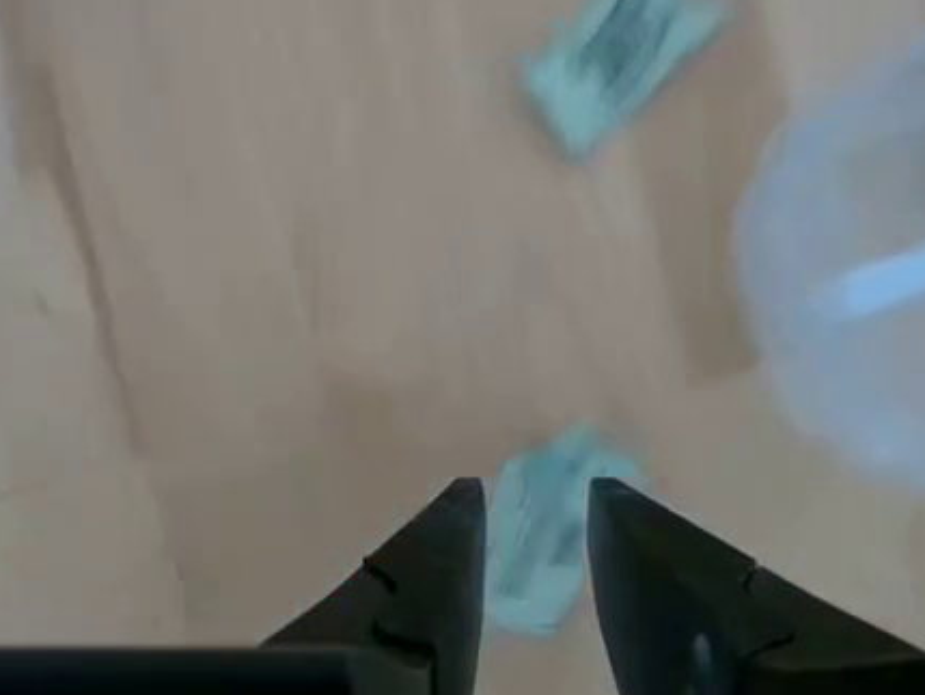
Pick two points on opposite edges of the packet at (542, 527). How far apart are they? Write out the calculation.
Physical size ≈ 5.3 cm
Edge pixels: (490, 619), (597, 432)
Size in the image = √((597 - 490)² + (619 - 432)²) = 215 px
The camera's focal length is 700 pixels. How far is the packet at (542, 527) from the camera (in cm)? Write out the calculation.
Distance from the camera = focal length × physical size / size in the image = 700 × 5.3 / 215 = 17.3 cm
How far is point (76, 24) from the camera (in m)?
0.17
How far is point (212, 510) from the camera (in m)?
0.17
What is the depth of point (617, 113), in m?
0.18
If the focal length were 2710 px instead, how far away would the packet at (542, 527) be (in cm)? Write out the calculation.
Distance from the camera = focal length × physical size / size in the image = 2710 × 5.3 / 215 = 66.8 cm
